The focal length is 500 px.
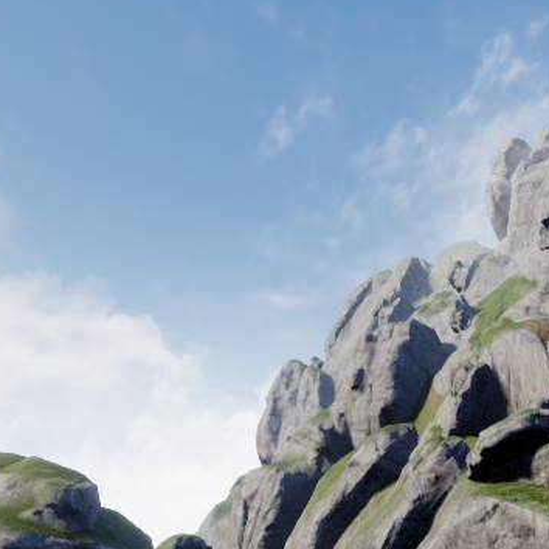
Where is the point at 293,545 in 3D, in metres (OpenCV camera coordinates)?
(3.08, 34.06, 62.58)

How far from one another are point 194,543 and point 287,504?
30.7 m

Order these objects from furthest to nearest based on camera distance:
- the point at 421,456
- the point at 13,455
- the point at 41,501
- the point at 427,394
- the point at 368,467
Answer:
the point at 427,394 > the point at 13,455 > the point at 368,467 > the point at 41,501 > the point at 421,456

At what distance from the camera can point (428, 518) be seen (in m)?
45.0

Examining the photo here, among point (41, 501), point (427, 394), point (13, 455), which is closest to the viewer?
point (41, 501)

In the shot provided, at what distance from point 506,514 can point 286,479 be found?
44.8 meters

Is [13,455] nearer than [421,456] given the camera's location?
No

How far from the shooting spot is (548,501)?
29424 millimetres

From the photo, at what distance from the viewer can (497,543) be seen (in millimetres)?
30007

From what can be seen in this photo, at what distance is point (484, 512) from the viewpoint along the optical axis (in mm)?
31452

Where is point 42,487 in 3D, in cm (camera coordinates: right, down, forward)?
(-2441, 2337, 5929)

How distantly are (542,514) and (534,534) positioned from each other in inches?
53.8

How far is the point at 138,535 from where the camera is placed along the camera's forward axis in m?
67.4

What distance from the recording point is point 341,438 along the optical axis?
3052 inches

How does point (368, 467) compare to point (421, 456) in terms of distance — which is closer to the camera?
point (421, 456)

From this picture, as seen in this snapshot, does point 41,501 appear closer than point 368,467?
Yes

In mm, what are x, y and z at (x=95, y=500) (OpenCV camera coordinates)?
(-20727, 27367, 64508)

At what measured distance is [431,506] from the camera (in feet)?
149

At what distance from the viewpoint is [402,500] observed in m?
46.1

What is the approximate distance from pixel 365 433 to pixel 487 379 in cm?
2330

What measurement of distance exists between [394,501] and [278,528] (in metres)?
26.0

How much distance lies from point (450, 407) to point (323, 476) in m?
22.0

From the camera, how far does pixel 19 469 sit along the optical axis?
6450 centimetres
